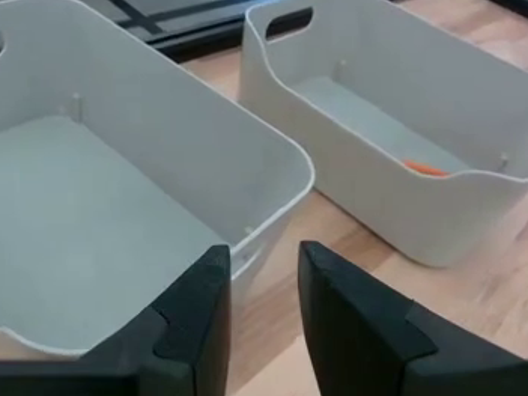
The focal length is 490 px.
Input: Can you confirm whether the white bin @ (381, 91) is wider than 90 millimetres? (yes/no)
Output: Yes.
Input: Holding the camera still, in which sideways direction must the white bin @ (381, 91) be moved to be centred in the image?
Output: Left.
